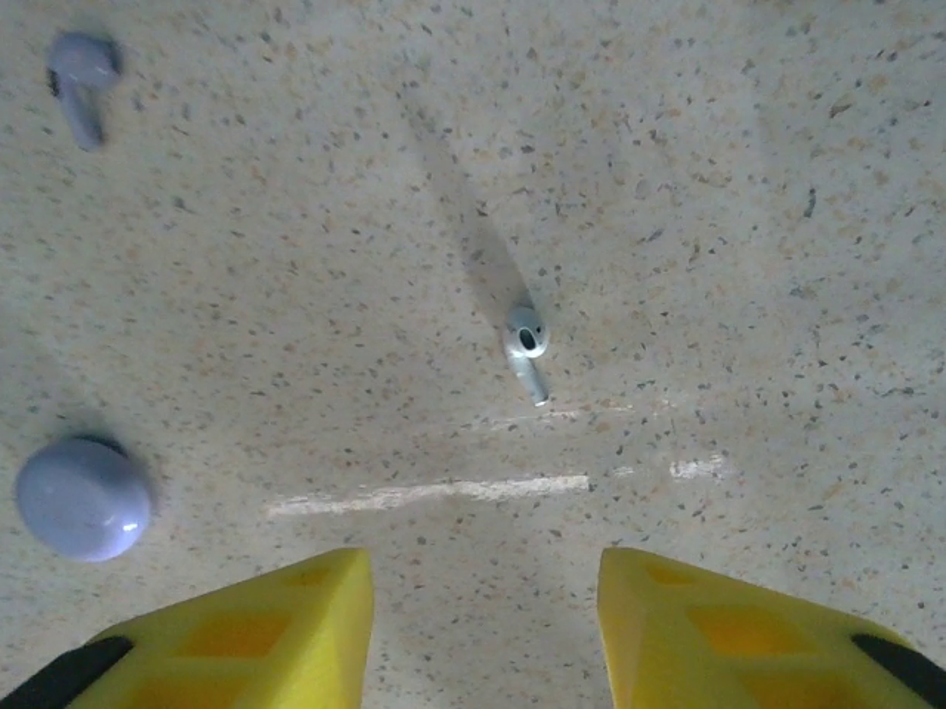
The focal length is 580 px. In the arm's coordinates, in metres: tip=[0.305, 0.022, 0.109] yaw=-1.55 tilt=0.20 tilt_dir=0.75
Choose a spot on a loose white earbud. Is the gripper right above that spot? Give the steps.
Loose white earbud: at (523, 347)
Where the gripper would land: (522, 378)
Error right in the picture ≈ 0.001 m
Error up in the picture ≈ 0.013 m
Picture right, in the arm's axes = (cos(yaw), sin(yaw)) = (cos(-1.55), sin(-1.55)) = (0.021, -1.000)
Picture up, in the arm's axes = (-sin(yaw), cos(yaw)) = (1.000, 0.021)
Move = error right × picture right + error up × picture up = 0.001 × (0.021, -1.000) + 0.013 × (1.000, 0.021) = (0.013, -0.001) m
Goal = tip + move = (0.305, 0.022) + (0.013, -0.001) = (0.318, 0.021) m
Length of the move = √(0.013² + (-0.001)²) = 0.013 m
Lined up (within 0.02 m)? 0.013 < 0.02, so yes
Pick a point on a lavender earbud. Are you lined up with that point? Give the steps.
Lavender earbud: at (77, 74)
Where the gripper would land: (522, 378)
Error right in the picture ≈ -0.130 m
Error up in the picture ≈ 0.091 m
Picture right, in the arm's axes = (cos(yaw), sin(yaw)) = (cos(-1.55), sin(-1.55)) = (0.021, -1.000)
Picture up, in the arm's axes = (-sin(yaw), cos(yaw)) = (1.000, 0.021)
Move = error right × picture right + error up × picture up = -0.130 × (0.021, -1.000) + 0.091 × (1.000, 0.021) = (0.088, 0.132) m
Goal = tip + move = (0.305, 0.022) + (0.088, 0.132) = (0.393, 0.154) m
Length of the move = √(0.088² + 0.132²) = 0.159 m
Lined up (within 0.02 m)? 0.159 ≥ 0.02, so no
